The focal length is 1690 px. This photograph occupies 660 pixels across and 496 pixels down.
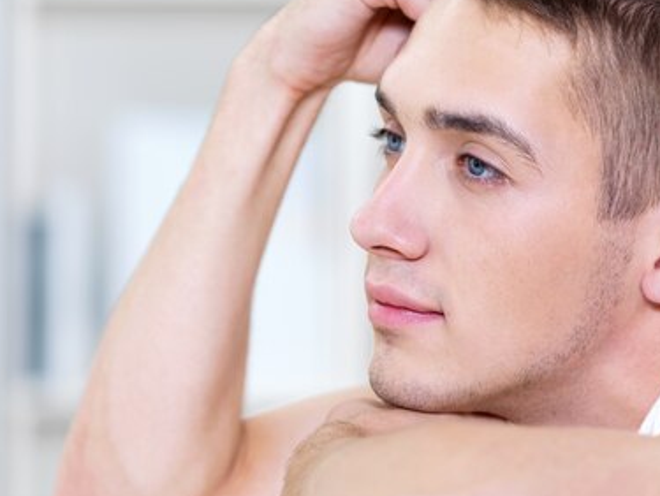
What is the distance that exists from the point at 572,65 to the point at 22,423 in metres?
1.84

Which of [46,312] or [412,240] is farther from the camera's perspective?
[46,312]

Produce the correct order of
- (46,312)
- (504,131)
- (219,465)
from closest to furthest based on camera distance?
(504,131), (219,465), (46,312)

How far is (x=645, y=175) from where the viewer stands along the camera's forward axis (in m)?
1.20

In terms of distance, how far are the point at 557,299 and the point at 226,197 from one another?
1.28 feet

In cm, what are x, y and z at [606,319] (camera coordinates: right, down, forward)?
(20, 5, 122)

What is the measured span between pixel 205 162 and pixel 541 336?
0.43m

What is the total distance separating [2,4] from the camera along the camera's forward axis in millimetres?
2694

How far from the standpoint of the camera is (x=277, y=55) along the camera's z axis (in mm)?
1496

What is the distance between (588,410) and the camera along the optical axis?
1.28 m

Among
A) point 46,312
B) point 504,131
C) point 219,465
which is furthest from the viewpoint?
point 46,312

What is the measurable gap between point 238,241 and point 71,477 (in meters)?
0.26

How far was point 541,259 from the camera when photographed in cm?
118

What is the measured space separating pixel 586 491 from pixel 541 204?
0.33 metres

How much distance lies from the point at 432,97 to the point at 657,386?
28 cm

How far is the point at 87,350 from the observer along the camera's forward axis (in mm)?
2869

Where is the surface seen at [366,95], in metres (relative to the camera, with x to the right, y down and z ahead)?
(0.06, -0.25, 2.77)

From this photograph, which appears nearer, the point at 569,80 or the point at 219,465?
the point at 569,80

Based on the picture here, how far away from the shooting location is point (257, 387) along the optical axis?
9.44ft

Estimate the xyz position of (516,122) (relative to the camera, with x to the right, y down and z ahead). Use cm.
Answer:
(13, -9, 115)

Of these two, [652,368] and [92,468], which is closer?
[652,368]

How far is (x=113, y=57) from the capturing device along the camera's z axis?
3.14 metres

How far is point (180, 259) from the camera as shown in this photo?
1490 millimetres
